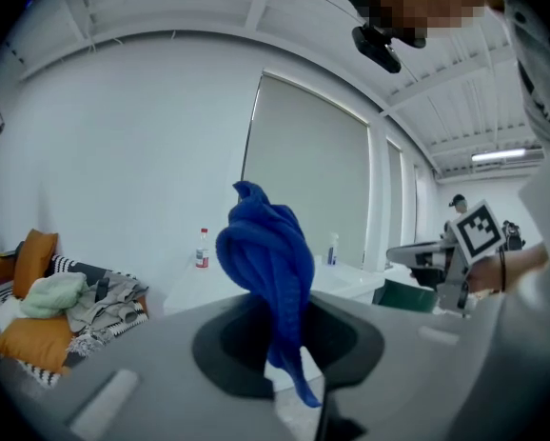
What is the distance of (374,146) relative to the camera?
4.992 ft

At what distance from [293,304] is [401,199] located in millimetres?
2782

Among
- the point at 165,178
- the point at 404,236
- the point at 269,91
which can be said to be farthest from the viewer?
the point at 404,236

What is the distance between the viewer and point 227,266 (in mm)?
96

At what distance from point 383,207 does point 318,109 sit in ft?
4.40

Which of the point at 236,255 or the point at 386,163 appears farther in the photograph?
the point at 386,163

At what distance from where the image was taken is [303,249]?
8.4cm

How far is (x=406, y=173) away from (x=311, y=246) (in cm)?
231.1

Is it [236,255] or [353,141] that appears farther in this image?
[353,141]

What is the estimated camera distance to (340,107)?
1.37 metres

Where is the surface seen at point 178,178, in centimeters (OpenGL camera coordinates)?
(-57.2, 24.6, -74.7)

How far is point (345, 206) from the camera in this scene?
141.5 cm

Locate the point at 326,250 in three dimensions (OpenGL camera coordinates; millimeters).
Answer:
(510, -293, -1350)

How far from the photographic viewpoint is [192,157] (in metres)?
0.77

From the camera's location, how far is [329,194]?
1.33m

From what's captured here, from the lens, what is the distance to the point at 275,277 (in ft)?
0.27

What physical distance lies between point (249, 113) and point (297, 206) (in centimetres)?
81.6

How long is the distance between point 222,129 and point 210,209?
53.2cm

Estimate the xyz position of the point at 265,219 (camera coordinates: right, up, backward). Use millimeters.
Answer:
(-6, 1, -89)

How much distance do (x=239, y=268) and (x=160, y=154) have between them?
1.00m

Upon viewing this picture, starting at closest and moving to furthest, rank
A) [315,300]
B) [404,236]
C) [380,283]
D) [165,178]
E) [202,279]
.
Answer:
[315,300] < [202,279] < [380,283] < [165,178] < [404,236]

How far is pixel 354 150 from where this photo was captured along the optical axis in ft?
4.79

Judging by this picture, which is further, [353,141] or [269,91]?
[353,141]
